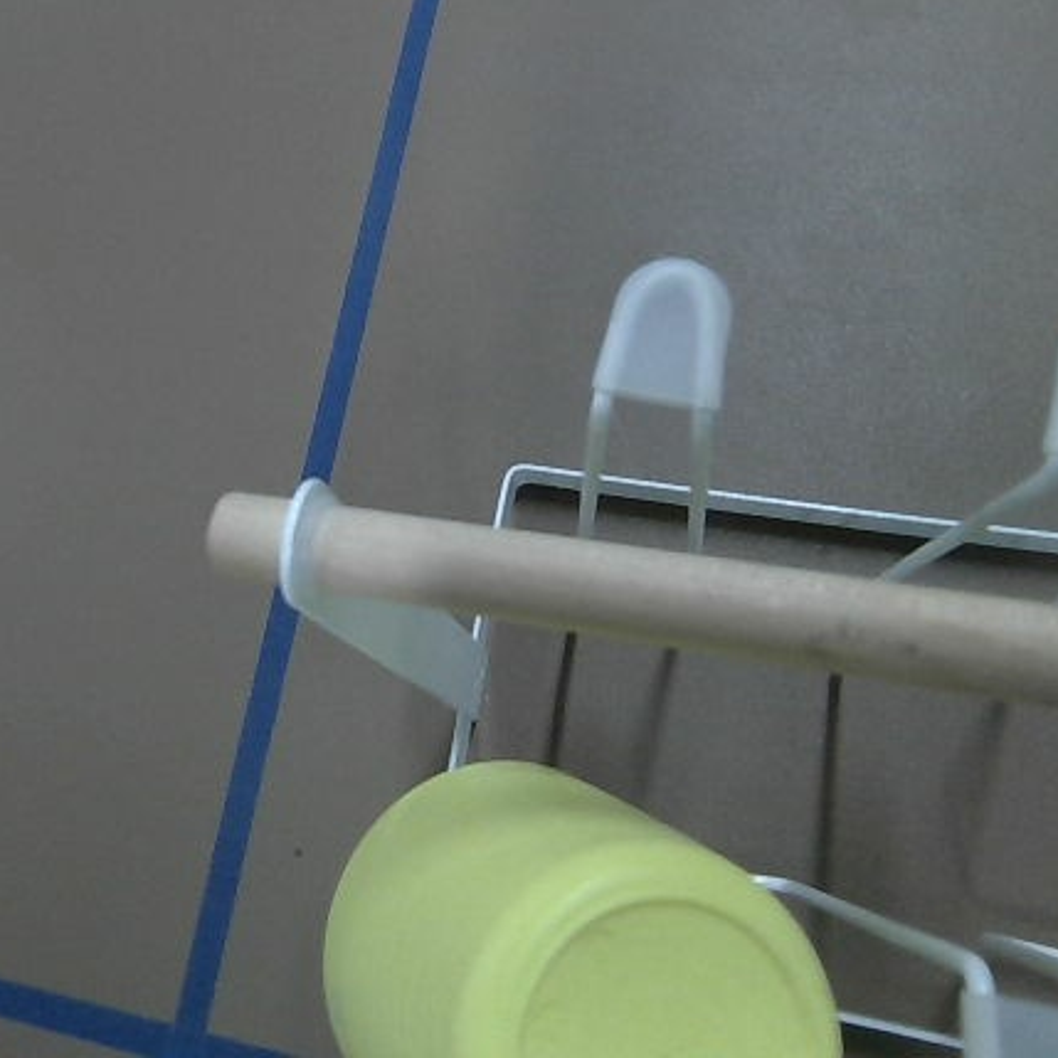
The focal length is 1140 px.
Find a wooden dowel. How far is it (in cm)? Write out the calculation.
Position in the image: (1007, 649)
Opposite edges: (753, 657), (767, 564)
Span in the image = √((767 − 753)² + (657 − 564)²) = 94 px
Real span ≈ 1.3 cm
Depth = focal length × real span / span in the image = 1140 × 1.3 / 94 = 15.8 cm
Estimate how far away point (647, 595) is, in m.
0.16
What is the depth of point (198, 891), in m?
0.33
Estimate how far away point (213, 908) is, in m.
0.33
